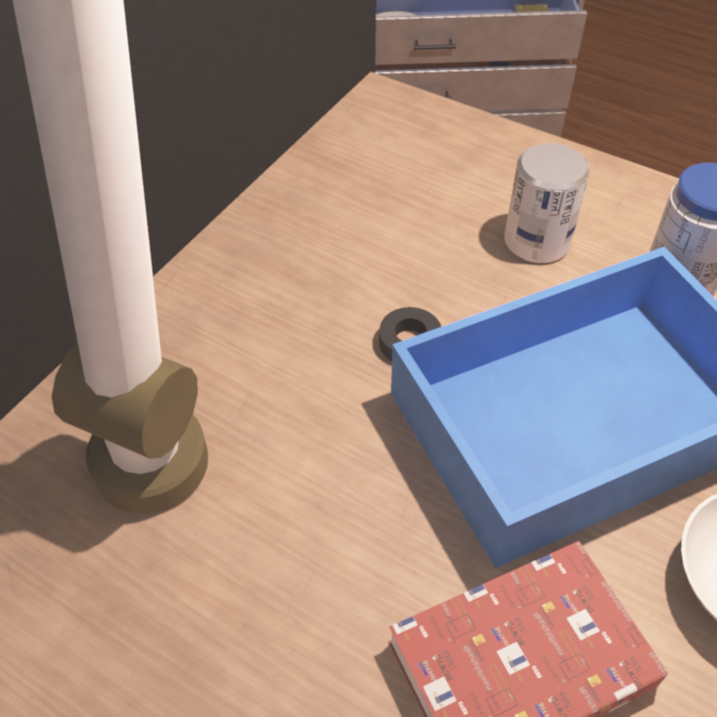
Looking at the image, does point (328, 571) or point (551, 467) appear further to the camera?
point (551, 467)

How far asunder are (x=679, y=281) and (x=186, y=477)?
0.502 m

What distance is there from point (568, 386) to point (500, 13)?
5.150 ft

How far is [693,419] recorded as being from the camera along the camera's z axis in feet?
2.658

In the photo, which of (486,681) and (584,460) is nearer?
(486,681)

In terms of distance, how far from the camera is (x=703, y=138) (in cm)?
250.7

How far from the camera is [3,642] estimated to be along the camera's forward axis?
0.681 m

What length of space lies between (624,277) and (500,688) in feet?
1.375

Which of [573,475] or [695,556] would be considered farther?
[573,475]

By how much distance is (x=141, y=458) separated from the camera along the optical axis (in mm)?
721

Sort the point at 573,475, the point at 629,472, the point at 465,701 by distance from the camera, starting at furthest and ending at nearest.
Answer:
the point at 573,475 → the point at 629,472 → the point at 465,701

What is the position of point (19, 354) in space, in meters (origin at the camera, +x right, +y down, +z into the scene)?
(-0.315, -0.004, 0.800)

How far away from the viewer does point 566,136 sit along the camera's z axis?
99.01 inches

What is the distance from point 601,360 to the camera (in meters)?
0.855

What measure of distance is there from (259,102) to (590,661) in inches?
26.61

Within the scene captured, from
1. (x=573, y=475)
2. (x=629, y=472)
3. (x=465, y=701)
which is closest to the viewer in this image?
(x=465, y=701)

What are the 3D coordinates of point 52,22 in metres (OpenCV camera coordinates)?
(-0.167, -0.183, 0.469)

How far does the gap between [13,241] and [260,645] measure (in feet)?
1.300

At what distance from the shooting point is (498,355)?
850 mm

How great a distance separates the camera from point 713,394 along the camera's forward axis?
0.828 m

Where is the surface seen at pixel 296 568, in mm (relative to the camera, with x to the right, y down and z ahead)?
(-52, 176, 720)

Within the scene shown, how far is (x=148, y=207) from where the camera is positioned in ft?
2.873

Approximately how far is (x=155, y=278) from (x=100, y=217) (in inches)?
15.05
